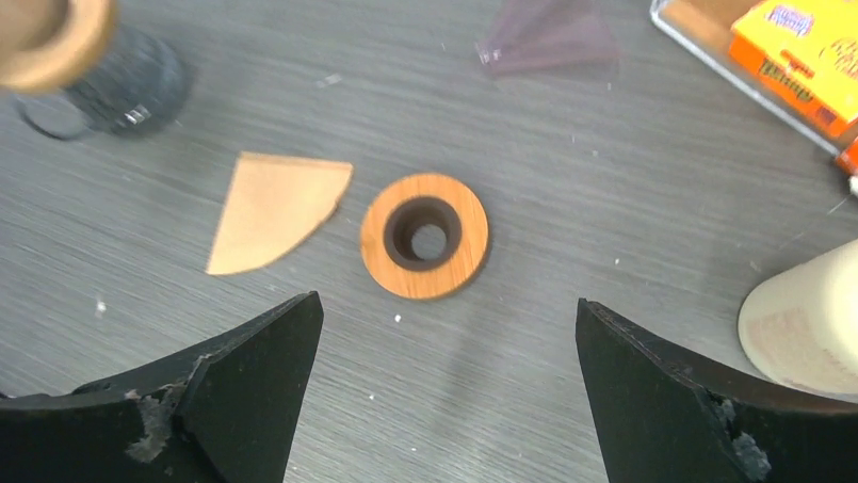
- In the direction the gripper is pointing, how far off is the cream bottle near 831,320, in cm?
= 3.4
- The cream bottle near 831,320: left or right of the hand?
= right
